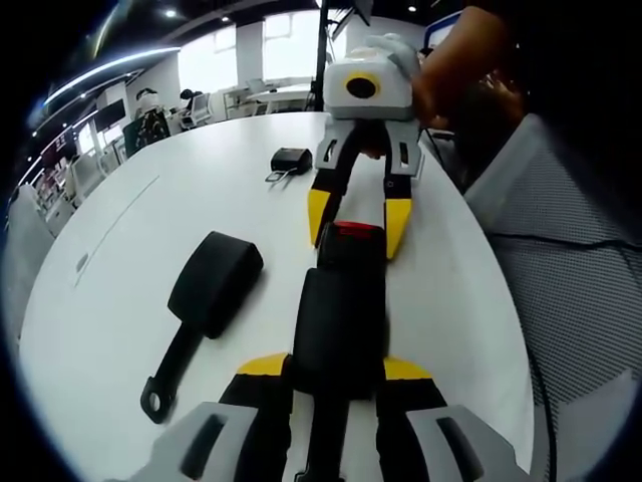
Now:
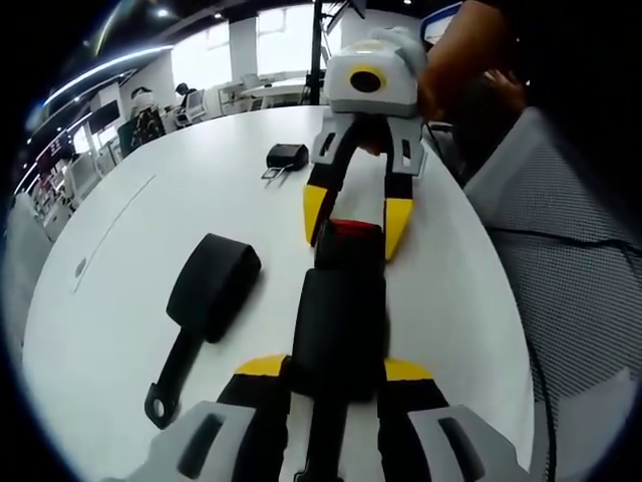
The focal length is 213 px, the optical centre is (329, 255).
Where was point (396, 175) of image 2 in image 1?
[395, 176]
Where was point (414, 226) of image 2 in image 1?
[413, 226]
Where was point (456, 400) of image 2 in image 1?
[454, 399]
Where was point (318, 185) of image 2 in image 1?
[322, 189]
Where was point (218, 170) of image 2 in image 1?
[223, 172]
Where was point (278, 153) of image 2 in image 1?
[282, 157]
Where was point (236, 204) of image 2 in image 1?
[240, 205]
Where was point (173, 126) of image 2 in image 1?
[177, 128]
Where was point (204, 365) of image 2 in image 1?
[203, 359]
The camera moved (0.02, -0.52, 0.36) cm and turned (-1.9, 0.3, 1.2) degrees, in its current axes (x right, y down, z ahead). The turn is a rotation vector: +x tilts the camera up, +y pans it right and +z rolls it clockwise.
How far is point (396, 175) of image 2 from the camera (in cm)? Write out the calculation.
In image 1: (395, 176)
Lens distortion: too large to triangulate
Estimated depth ≈ 15.3 cm
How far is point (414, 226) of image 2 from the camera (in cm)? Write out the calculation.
In image 1: (413, 226)
Lens distortion: small
Corrected for the turn = (413, 226) rotated by (1.9, -0.3, -1.2) degrees = (411, 217)
Disparity in y = 217 - 226 = -9 px, too small to triangulate
Estimated depth ≈ 19.4 cm
